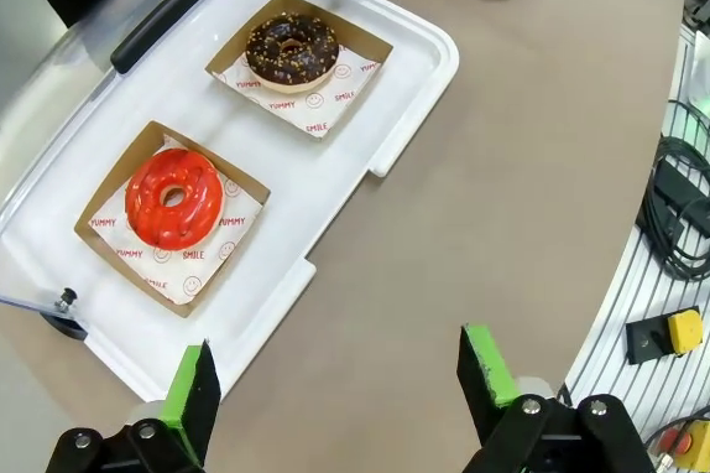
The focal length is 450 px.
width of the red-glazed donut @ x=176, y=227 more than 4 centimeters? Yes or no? Yes
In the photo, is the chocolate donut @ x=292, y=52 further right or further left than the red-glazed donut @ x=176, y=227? right
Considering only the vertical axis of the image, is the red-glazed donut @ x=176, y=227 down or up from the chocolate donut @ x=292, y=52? down
